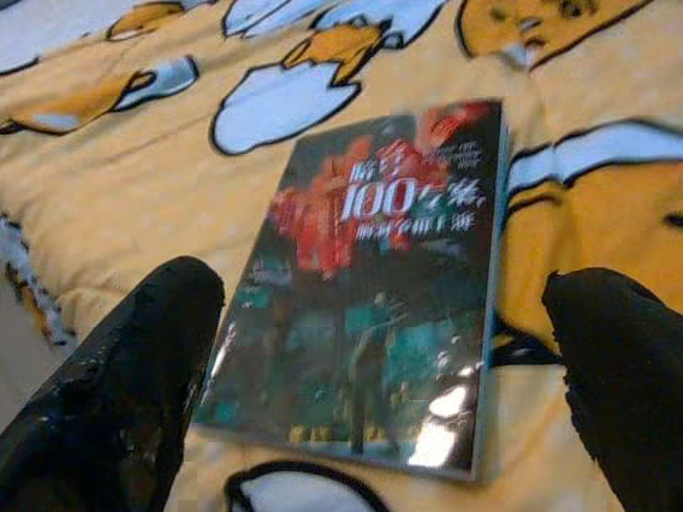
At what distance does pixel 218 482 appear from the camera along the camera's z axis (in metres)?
0.217

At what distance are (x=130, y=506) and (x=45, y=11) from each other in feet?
3.954

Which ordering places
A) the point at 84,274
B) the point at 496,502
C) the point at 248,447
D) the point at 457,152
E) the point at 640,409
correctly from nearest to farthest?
the point at 640,409, the point at 496,502, the point at 248,447, the point at 457,152, the point at 84,274

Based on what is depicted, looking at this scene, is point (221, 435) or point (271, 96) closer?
point (221, 435)

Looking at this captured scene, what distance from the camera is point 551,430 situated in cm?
17.2

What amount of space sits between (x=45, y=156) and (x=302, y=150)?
0.282 metres

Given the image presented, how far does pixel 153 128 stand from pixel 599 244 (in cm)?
37.0

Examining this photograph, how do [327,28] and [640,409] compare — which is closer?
[640,409]

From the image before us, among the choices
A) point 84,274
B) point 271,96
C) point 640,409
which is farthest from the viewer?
point 271,96

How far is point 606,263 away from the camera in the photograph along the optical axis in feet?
0.661

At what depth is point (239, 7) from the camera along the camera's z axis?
0.555 m

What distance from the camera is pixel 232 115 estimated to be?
397mm

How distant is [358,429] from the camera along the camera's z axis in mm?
197

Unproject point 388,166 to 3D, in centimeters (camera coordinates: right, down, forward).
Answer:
(2.7, -5.1, 27.9)

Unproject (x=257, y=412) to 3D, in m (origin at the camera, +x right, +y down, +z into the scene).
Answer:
(-0.038, 0.071, 0.222)

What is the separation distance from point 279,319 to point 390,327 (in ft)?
0.199

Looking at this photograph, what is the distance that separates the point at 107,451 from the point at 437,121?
256 millimetres

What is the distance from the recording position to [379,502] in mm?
179

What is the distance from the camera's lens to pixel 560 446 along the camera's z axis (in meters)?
0.168

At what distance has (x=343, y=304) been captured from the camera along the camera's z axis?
23.6 cm

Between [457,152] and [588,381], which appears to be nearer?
[588,381]

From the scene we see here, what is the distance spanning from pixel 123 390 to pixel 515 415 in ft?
0.502

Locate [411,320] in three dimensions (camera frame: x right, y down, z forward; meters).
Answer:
(0.031, 0.029, 0.216)
